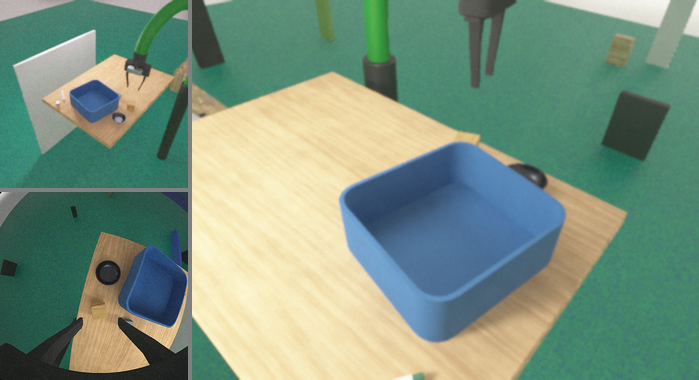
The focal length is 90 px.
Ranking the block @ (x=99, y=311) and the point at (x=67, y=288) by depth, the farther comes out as the point at (x=67, y=288).
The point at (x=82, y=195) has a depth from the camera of 119.4 cm.
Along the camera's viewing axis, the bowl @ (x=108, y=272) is 28.3 cm out.
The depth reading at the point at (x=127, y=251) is 28.7 cm.
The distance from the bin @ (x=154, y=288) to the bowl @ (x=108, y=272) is 19.2 cm.
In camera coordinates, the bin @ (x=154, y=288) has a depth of 27.6 cm.
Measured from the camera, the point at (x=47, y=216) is 119.2 cm away.
